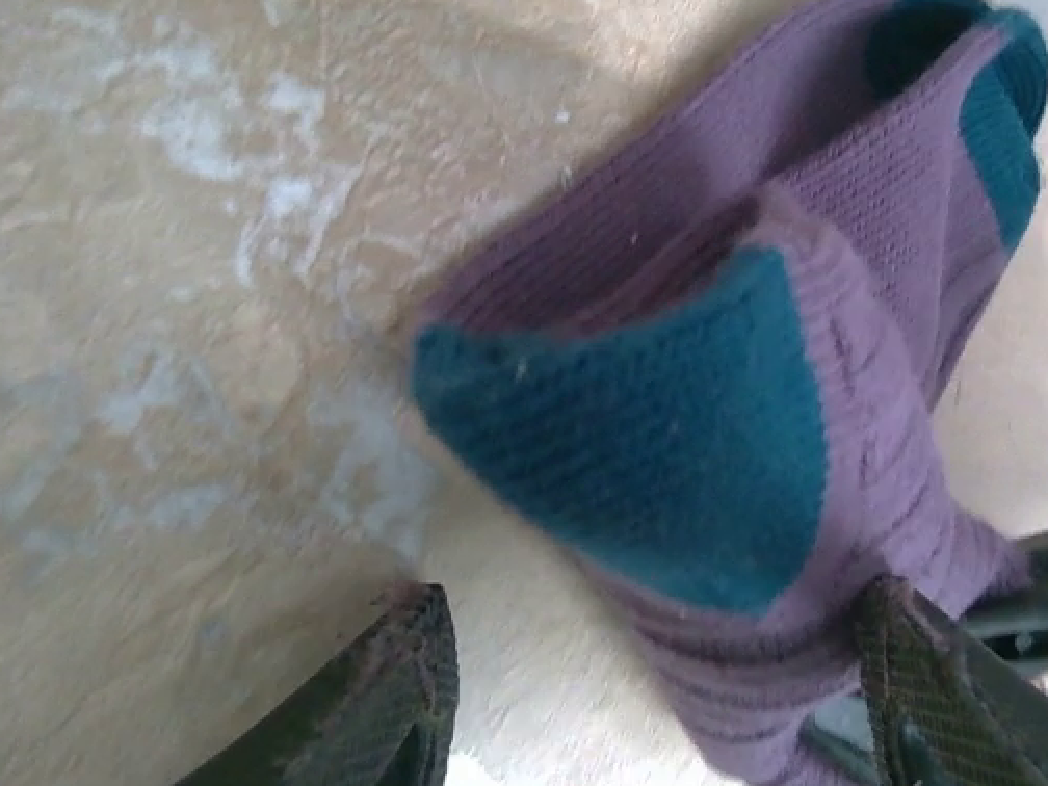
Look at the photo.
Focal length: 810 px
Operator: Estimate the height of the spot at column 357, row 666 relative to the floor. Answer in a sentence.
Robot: It's 17 millimeters up.
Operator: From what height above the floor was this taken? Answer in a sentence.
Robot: It's 89 millimeters up.
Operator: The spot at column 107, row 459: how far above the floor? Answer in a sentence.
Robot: Its height is 0 millimeters.
